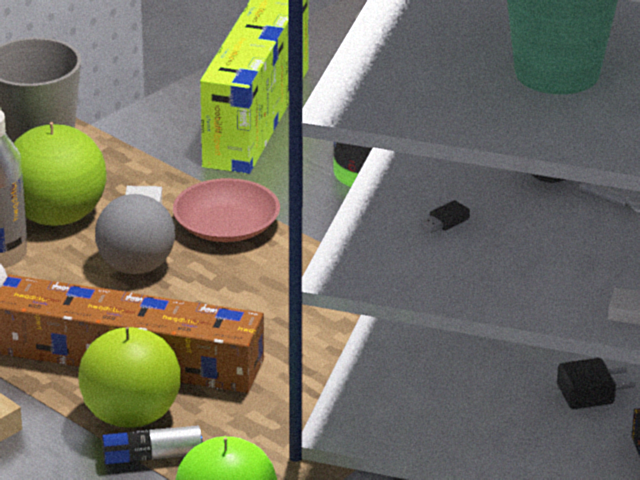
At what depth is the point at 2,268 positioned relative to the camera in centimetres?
200.1

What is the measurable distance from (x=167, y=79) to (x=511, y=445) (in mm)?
2016

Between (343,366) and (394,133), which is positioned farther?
(343,366)

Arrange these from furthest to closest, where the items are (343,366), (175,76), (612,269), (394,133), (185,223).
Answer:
(175,76)
(185,223)
(343,366)
(612,269)
(394,133)

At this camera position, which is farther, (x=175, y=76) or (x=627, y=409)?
(x=175, y=76)

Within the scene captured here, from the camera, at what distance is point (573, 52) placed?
1.73m

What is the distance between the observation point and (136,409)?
1869 millimetres

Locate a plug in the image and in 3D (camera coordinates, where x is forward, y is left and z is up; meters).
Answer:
(589, 383), at (1.899, -0.197, -0.105)

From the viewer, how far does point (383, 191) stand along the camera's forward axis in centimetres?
190.0

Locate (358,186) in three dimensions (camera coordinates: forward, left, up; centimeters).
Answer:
(190.6, -2.8, 3.9)

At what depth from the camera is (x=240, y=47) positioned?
86.78 inches

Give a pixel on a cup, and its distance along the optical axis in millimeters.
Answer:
(38, 84), 2129 millimeters

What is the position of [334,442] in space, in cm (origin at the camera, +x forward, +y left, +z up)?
(187.3, -1.0, -14.6)

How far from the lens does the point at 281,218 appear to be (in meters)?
2.14

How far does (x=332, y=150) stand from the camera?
7.316 ft

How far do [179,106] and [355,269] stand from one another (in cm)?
51.6

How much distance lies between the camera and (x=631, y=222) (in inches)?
73.53

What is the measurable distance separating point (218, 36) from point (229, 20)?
0.05 metres

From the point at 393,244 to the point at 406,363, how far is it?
14.3 centimetres
